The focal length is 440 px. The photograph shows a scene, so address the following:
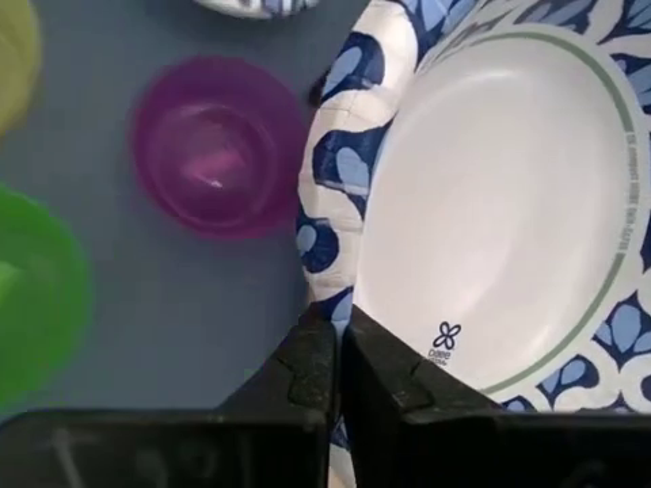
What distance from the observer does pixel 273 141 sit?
0.317 m

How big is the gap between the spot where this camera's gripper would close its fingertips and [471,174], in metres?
0.087

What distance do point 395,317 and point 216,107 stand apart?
0.218m

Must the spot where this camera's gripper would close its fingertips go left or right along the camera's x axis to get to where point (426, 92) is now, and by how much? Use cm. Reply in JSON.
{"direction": "right", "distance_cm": 3.0}

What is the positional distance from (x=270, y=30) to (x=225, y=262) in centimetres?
18.7

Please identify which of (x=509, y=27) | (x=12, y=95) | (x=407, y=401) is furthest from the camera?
(x=12, y=95)

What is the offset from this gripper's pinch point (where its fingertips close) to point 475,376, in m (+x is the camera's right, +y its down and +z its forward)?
(0.056, 0.032, 0.066)

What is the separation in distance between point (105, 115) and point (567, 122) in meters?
0.256

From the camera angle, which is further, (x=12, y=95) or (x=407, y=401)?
(x=12, y=95)

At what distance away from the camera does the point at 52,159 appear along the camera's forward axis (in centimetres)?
25.3

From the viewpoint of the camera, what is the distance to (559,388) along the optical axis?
0.180 metres

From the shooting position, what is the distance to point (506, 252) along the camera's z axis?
0.182 metres

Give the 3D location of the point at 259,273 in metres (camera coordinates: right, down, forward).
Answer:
(-0.046, 0.020, 0.304)

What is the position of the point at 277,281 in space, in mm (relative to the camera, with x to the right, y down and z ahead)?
(-34, 26, 309)

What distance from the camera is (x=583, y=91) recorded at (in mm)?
169

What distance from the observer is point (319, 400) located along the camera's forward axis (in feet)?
0.202

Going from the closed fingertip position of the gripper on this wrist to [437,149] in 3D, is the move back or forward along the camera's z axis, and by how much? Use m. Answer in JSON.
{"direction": "forward", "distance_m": 0.043}

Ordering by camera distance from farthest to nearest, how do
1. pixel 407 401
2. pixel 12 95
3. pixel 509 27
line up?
1. pixel 12 95
2. pixel 509 27
3. pixel 407 401

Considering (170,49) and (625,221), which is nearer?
(625,221)

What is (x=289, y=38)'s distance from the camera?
349 millimetres

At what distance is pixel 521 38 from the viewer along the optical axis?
0.492ft

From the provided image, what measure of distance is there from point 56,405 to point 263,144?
21.0cm

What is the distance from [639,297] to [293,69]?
271 millimetres

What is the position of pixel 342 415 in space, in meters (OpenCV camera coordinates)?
(0.003, 0.036, 0.092)

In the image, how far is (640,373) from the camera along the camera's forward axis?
17.4cm

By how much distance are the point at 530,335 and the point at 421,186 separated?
0.273 feet

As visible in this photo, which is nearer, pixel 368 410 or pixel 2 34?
pixel 368 410
